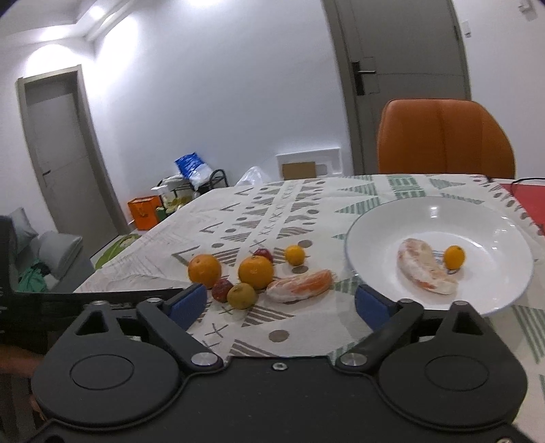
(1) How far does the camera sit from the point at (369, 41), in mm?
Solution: It's about 1227mm away.
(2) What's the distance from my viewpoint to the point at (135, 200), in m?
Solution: 2.388m, roughly.
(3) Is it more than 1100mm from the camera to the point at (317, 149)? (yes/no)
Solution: yes
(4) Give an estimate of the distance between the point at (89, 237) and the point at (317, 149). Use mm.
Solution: About 2429mm.
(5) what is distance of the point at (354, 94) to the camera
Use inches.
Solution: Estimated at 56.8in.
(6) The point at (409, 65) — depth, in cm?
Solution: Looks like 121.9cm.
